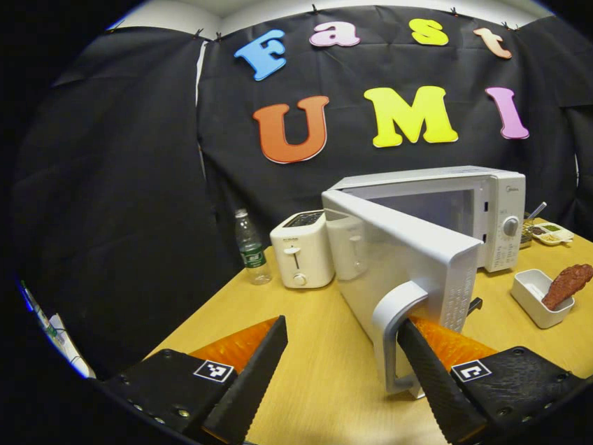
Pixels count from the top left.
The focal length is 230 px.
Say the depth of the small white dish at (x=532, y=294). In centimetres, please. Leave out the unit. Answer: 18.4
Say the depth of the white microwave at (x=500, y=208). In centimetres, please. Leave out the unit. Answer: 28.9
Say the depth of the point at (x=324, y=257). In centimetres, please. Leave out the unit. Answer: 48.4
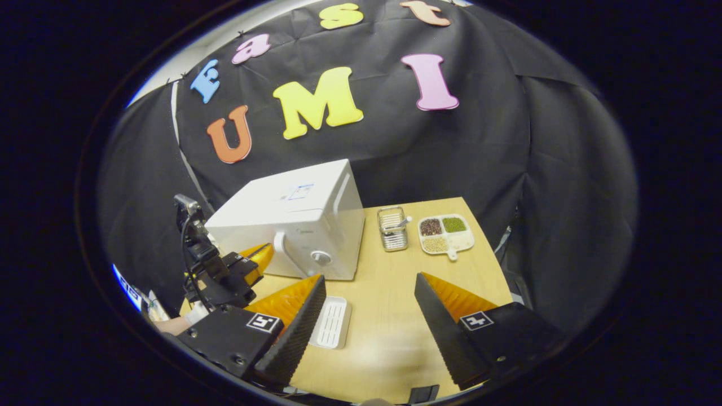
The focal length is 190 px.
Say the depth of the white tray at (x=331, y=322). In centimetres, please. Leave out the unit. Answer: 33.5
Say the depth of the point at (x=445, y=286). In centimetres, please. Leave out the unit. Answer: 11.2
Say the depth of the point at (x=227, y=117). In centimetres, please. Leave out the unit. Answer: 61.7
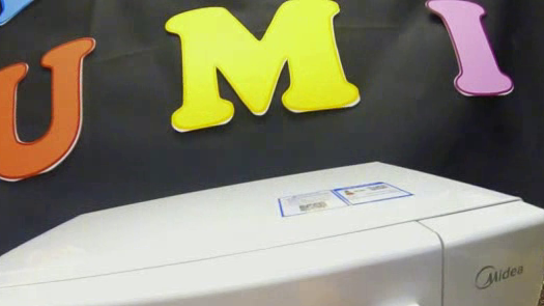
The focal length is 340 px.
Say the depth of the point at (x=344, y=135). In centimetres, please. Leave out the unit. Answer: 61.3
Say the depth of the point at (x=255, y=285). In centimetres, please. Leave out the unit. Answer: 11.7
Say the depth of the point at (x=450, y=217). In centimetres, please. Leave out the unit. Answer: 14.2
